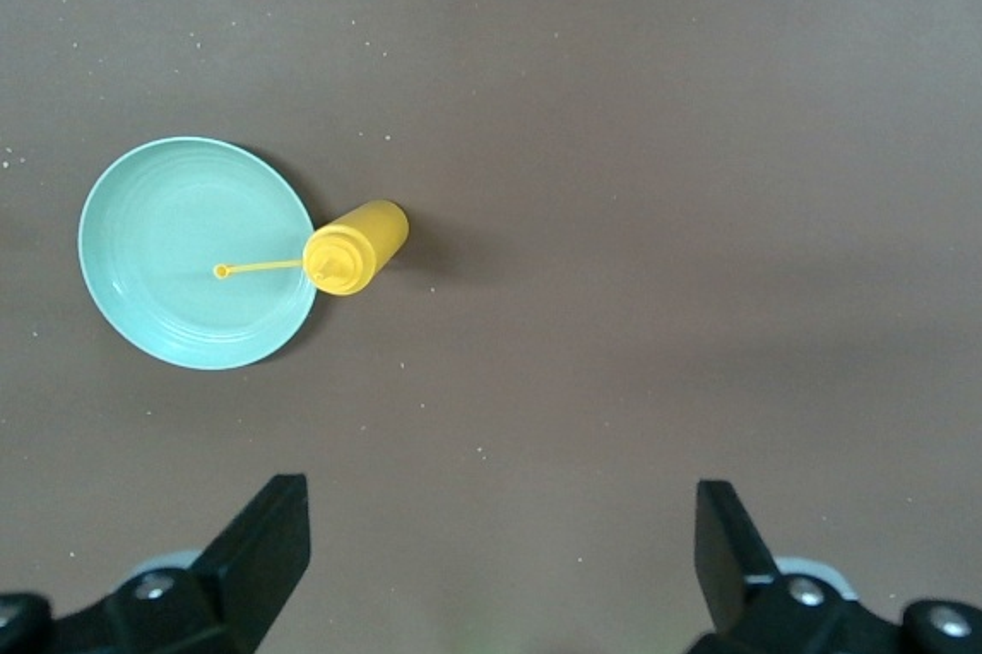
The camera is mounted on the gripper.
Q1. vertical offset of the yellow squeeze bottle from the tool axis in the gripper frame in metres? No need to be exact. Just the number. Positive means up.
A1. 0.03

